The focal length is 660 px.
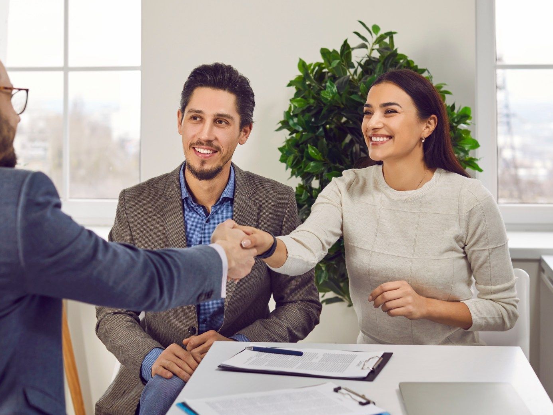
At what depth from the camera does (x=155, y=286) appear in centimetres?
123

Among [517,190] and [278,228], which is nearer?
[278,228]

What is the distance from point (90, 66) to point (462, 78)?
71.3 inches

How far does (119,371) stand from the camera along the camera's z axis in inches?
77.6

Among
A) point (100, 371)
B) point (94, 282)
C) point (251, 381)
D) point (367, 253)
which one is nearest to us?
point (94, 282)

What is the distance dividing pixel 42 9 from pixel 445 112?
7.34ft

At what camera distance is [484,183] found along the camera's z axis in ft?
10.5

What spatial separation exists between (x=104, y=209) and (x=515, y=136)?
2.06 meters

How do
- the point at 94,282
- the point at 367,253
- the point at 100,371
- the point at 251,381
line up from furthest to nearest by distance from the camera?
the point at 100,371, the point at 367,253, the point at 251,381, the point at 94,282

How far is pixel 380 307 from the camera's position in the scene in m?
2.02

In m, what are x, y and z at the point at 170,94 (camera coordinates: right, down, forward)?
(-0.50, -0.53, 3.13)

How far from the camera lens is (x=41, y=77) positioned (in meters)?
3.35

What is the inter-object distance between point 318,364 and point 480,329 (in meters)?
0.68

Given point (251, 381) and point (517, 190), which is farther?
point (517, 190)

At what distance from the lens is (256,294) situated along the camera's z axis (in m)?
2.07

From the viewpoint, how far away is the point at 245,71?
3.10 metres

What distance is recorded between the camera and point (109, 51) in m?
3.35

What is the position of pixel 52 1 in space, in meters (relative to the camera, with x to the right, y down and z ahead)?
(-1.14, -1.05, 3.33)

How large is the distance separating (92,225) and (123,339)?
1513 mm

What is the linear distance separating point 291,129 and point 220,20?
0.76 m

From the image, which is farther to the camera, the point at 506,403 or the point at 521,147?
the point at 521,147

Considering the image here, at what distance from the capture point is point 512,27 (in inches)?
127

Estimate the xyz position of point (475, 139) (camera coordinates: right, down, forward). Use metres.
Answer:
(0.81, -0.28, 2.74)
